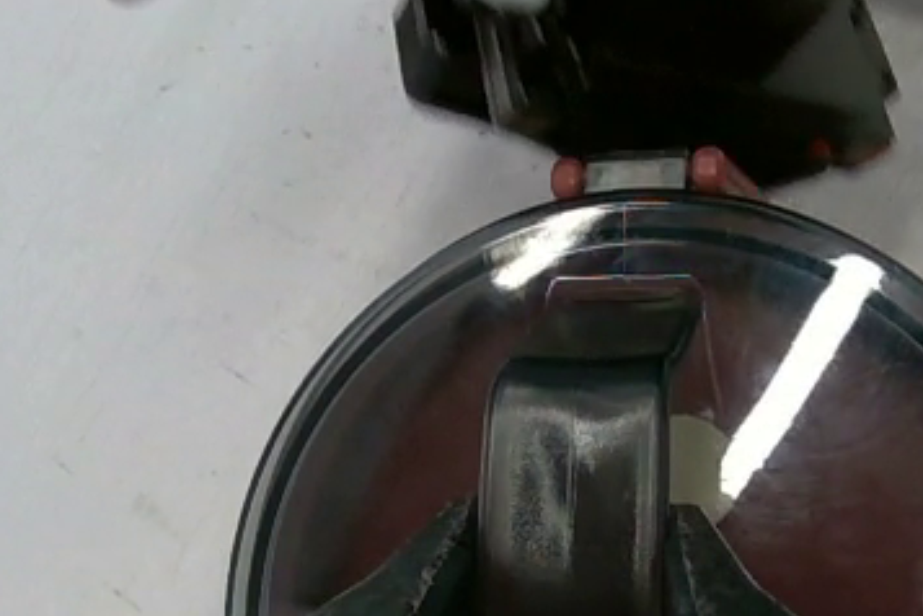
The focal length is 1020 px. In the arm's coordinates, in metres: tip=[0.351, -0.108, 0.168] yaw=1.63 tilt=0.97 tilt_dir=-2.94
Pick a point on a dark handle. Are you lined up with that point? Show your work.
Dark handle: at (572, 493)
Going straight down, the gripper lands at: (577, 527)
Offset right in the image ≈ 0.005 m
Offset up in the image ≈ 0.005 m
Image right, in the arm's axes = (cos(yaw), sin(yaw)) = (cos(1.63), sin(1.63)) = (-0.059, 0.998)
Image up, in the arm's axes = (-sin(yaw), cos(yaw)) = (-0.998, -0.059)
Move = offset right × image right + offset up × image up = 0.005 × (-0.059, 0.998) + 0.005 × (-0.998, -0.059) = (-0.005, 0.005) m
Target = tip + move = (0.351, -0.108) + (-0.005, 0.005) = (0.346, -0.103) m
Length of the move = √((-0.005)² + 0.005²) = 0.007 m
Lined up (within 0.02 m)? 0.007 < 0.02, so yes
